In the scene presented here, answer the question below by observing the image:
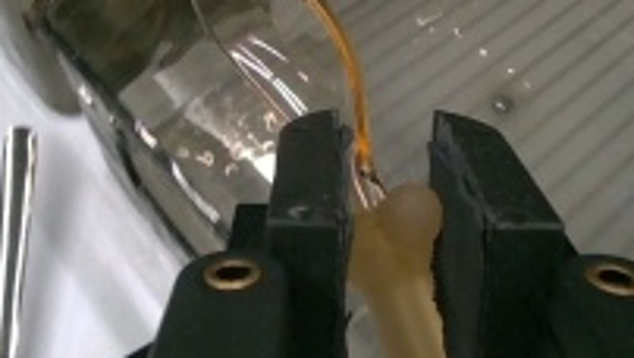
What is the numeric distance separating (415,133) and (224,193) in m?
0.073

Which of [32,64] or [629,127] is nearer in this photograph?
[32,64]

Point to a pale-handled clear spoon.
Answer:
(280, 54)

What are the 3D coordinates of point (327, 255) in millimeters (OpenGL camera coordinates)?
(1, -8, -72)

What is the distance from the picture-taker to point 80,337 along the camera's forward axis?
21.2 cm

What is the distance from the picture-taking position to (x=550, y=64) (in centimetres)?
26.8

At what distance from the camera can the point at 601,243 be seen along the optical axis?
23.0 centimetres

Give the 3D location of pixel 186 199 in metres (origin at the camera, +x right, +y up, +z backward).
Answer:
(-0.029, -0.004, -0.151)

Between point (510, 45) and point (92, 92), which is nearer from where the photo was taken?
point (92, 92)

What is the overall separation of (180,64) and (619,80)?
17.1cm

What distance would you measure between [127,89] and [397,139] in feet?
0.333

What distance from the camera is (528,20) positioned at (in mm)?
280

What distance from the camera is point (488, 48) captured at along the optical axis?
0.890 feet

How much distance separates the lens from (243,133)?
0.814 ft

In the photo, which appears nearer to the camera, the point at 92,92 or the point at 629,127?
the point at 92,92

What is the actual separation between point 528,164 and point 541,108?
27mm

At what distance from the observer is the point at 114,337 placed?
0.212 meters

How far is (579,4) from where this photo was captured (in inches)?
11.21
